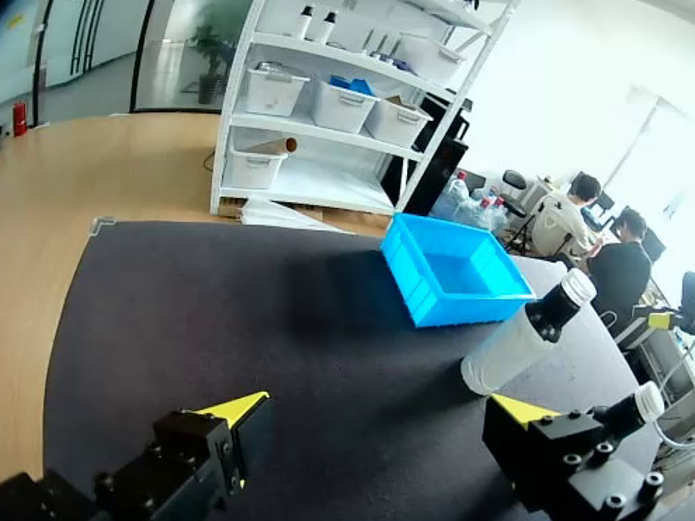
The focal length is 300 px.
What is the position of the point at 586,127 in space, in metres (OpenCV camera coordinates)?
(2.191, -1.361, 1.910)

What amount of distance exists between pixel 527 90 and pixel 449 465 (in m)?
2.562

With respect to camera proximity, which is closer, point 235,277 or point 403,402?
point 403,402

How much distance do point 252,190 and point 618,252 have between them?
2070 millimetres

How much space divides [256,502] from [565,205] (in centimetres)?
221.6

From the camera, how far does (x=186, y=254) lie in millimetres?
346

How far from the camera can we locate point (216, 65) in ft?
7.046

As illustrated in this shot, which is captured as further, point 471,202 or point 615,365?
point 471,202

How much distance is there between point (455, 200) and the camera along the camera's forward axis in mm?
1957

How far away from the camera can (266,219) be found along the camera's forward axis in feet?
4.764

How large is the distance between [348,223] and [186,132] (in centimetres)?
175.4

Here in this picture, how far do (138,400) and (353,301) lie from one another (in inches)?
11.23

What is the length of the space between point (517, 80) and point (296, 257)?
2.356 m

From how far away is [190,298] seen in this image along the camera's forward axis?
30.3 cm

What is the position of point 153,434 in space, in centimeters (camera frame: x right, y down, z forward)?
(-17.6, 14.4, 18.5)

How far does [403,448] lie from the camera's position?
0.830ft

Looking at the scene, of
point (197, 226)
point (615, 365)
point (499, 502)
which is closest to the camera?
point (499, 502)

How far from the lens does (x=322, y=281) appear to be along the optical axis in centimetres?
39.4

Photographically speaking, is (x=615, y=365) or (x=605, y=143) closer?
(x=615, y=365)

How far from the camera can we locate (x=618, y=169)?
6.984ft

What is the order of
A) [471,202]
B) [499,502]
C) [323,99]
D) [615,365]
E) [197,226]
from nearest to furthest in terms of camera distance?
[499,502] < [197,226] < [615,365] < [323,99] < [471,202]

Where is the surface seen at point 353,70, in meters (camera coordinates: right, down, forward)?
(0.004, -1.135, 1.505)

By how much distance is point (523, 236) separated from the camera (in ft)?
6.897
